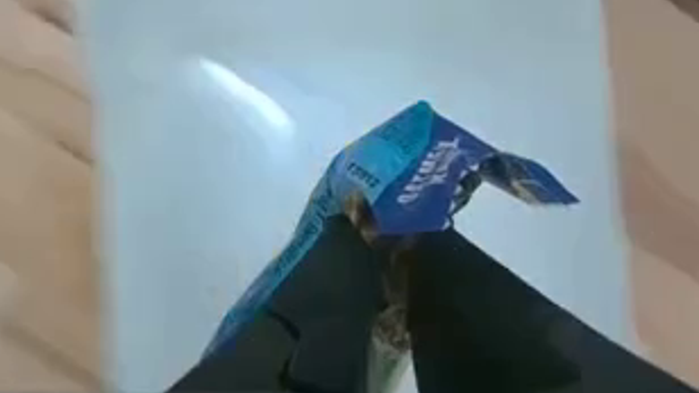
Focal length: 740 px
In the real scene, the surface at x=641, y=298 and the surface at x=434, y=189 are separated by 21.1 cm, point to point.
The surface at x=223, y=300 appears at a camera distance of 25.9 cm.
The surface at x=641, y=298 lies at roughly 28.9 cm from the camera.
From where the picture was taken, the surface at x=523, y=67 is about 23.4 cm away.
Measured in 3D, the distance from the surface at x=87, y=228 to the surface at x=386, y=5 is 12.9 cm.
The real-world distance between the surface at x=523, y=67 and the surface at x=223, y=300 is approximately 12.8 cm.
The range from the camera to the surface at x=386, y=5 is 24.0 cm.
